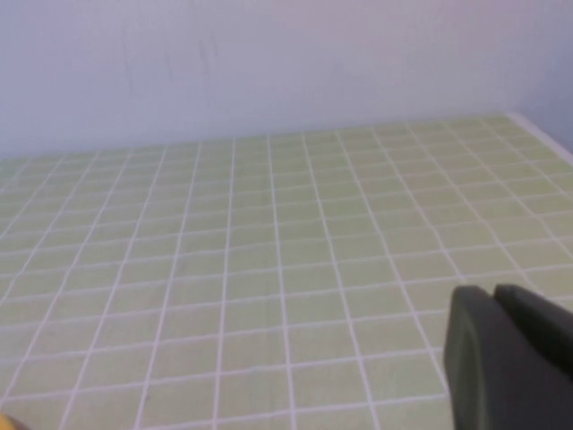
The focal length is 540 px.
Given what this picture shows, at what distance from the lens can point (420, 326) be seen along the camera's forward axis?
39.0cm

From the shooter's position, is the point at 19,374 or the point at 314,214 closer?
the point at 19,374

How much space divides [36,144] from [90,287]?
1.286ft

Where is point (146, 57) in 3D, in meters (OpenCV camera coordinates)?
(-0.180, -0.220, 0.712)

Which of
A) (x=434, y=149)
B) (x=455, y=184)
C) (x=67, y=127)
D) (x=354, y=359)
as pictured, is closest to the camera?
(x=354, y=359)

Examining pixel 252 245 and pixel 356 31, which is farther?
pixel 356 31

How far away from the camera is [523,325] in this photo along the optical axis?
9.7 centimetres

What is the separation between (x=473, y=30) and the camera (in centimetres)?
70.4

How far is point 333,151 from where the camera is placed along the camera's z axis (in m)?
0.69

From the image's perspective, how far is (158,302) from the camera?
44.2 cm

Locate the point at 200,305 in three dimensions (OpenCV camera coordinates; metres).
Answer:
(-0.068, 0.063, 0.434)

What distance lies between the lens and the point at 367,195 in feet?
1.89

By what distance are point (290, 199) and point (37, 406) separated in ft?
1.04

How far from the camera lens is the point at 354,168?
2.091 ft

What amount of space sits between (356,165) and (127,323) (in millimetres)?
341

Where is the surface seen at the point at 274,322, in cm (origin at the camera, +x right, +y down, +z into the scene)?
(-0.8, 7.2, 40.7)

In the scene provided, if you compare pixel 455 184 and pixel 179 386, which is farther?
pixel 455 184

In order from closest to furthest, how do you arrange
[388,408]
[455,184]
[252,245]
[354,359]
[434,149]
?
[388,408], [354,359], [252,245], [455,184], [434,149]

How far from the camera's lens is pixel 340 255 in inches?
18.86

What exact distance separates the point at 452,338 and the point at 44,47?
726 mm

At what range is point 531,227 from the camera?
49.3 cm

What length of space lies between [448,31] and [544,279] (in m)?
0.40

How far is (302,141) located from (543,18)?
34.3 centimetres
